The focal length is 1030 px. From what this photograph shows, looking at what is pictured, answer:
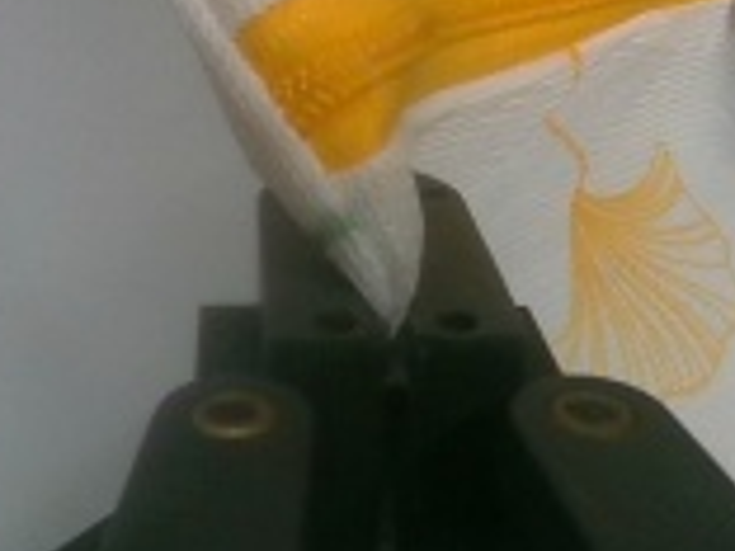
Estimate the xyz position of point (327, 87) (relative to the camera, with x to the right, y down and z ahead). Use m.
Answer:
(-0.004, -0.018, 0.097)

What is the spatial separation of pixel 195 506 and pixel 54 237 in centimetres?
9.1

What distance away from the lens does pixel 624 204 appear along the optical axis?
0.635 ft

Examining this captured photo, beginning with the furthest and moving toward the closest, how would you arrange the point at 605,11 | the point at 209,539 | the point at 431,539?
the point at 605,11
the point at 431,539
the point at 209,539

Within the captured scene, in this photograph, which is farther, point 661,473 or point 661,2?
point 661,2

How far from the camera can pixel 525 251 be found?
0.593ft

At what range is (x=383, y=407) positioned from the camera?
8.2 centimetres

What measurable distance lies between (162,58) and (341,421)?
0.093 m

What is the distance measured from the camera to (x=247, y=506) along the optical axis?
0.064 m

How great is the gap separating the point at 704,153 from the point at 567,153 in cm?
3.4

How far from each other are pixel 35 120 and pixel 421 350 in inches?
3.51

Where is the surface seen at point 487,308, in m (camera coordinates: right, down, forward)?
(0.009, 0.003, 0.085)

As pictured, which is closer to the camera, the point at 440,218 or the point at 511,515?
the point at 511,515

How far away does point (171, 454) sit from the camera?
0.226 ft

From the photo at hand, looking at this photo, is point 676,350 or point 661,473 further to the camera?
point 676,350

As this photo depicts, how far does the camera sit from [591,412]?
7.7 centimetres

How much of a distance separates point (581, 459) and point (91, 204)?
9.8cm

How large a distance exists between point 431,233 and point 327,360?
0.074 feet

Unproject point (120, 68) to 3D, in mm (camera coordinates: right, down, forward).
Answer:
(-38, -32, 153)

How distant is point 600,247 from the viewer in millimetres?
190

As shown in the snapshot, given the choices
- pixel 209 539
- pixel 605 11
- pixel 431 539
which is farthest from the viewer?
pixel 605 11

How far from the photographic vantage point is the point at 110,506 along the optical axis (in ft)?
0.478

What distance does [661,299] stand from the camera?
197 millimetres
